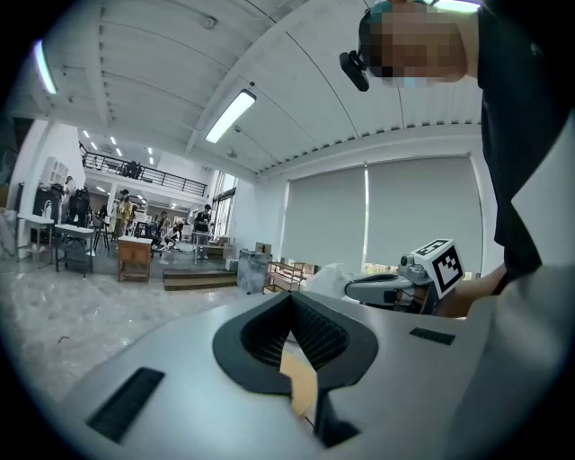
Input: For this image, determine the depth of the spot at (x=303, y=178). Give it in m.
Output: 2.990 m
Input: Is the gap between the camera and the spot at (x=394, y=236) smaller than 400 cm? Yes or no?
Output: yes
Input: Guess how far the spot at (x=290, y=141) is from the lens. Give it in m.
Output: 2.298 m
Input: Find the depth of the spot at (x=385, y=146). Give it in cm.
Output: 173.2 cm
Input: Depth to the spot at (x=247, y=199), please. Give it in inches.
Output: 159.2 in
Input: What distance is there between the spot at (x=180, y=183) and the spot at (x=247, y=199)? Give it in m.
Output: 3.997 m
